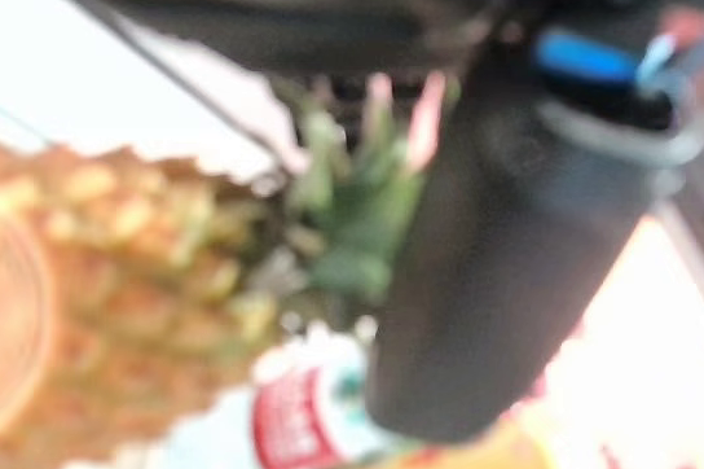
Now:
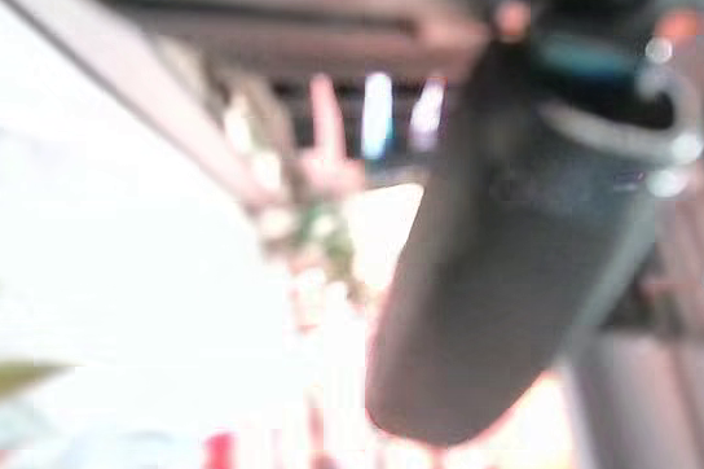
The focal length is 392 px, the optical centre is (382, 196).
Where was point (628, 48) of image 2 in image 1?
on the gripper
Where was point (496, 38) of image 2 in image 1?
on the gripper
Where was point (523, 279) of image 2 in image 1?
on the gripper
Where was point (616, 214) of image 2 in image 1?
on the gripper
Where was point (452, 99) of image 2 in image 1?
on the gripper
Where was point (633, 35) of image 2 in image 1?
on the gripper
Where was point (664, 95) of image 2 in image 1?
on the gripper
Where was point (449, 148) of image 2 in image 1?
on the gripper
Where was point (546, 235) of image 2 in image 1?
on the gripper
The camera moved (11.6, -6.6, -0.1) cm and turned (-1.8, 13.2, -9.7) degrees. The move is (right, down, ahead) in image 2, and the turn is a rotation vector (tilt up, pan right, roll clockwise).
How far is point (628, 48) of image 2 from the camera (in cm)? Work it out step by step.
In image 1: it moves with the camera, so can't triangulate
Depth ≈ 4.6 cm
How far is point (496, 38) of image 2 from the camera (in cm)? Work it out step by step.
In image 1: it moves with the camera, so can't triangulate
Depth ≈ 5.1 cm
